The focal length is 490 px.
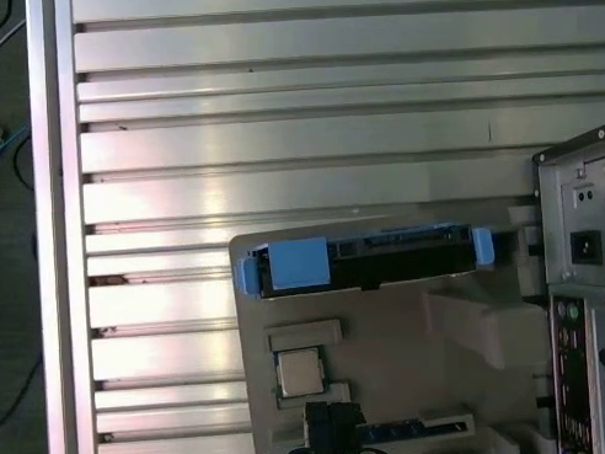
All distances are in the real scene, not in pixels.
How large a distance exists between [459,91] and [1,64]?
4.131 feet

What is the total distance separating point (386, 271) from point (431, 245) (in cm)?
2.4

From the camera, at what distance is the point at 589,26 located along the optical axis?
0.40 metres

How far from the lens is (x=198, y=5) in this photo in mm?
389

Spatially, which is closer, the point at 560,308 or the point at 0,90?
the point at 560,308

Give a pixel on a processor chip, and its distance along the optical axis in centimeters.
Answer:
(299, 369), 35.6 centimeters

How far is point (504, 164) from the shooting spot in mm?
388

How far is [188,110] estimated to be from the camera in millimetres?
384

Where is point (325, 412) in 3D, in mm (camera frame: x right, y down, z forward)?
(7, 58, 151)

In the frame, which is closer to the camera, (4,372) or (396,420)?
(396,420)

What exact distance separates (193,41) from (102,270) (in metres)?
0.19

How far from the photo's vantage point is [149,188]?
379 mm

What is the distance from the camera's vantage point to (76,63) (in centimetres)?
38.3

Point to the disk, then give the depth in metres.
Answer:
[363, 258], 0.224 metres

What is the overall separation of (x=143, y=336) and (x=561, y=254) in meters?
0.33

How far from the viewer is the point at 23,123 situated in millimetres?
1219

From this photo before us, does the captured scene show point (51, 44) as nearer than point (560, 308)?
No

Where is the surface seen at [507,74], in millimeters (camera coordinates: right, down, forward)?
(165, -122, 393)

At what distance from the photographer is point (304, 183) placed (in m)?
0.38
